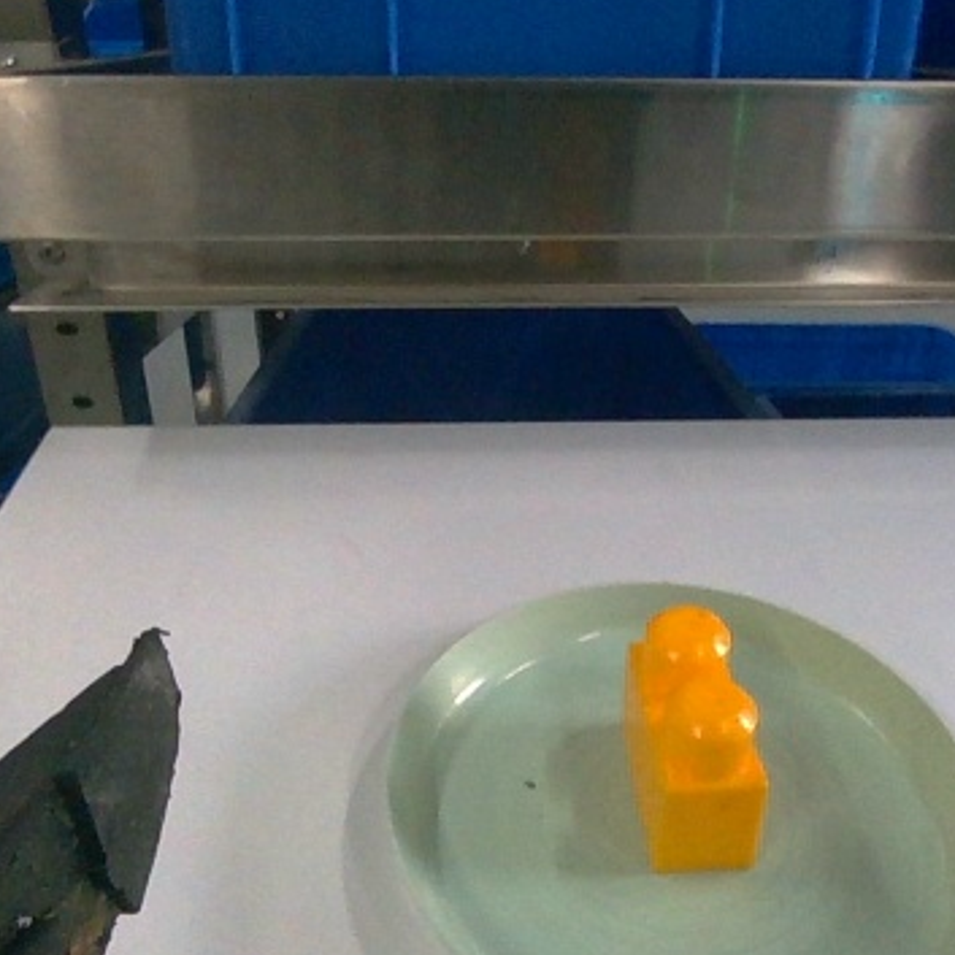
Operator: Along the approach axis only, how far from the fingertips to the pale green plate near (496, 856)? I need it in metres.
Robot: 0.143 m in the pointing direction.
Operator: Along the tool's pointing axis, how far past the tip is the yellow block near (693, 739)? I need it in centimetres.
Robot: 14.3 cm forward.
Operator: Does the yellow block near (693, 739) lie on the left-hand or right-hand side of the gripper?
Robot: Right, I think.
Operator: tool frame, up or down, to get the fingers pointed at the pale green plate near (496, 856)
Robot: You'd move down.
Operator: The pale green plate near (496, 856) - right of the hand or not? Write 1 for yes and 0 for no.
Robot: 0
